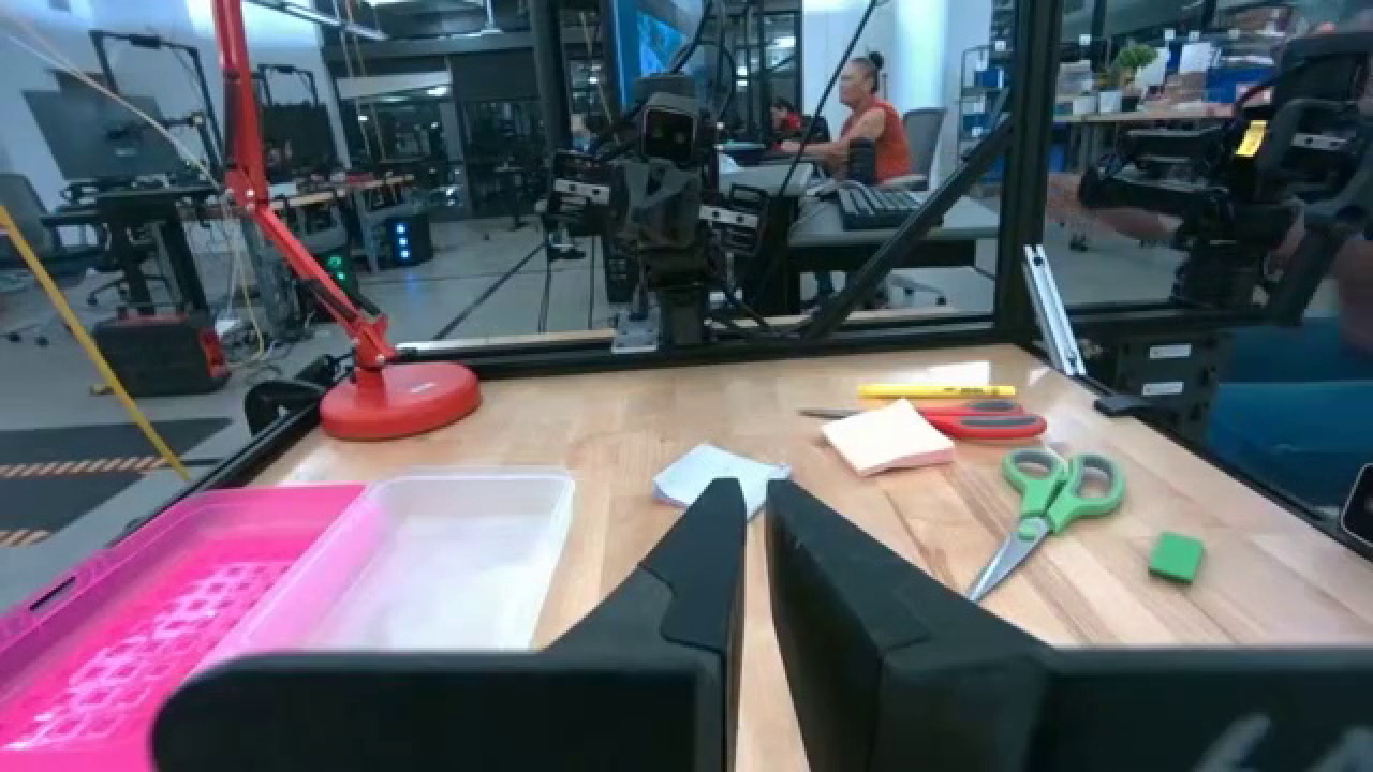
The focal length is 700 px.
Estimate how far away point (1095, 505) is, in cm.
42.7
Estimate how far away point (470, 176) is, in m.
5.489
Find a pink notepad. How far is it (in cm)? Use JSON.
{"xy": [884, 438], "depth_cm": 52.9}
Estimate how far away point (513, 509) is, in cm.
45.9
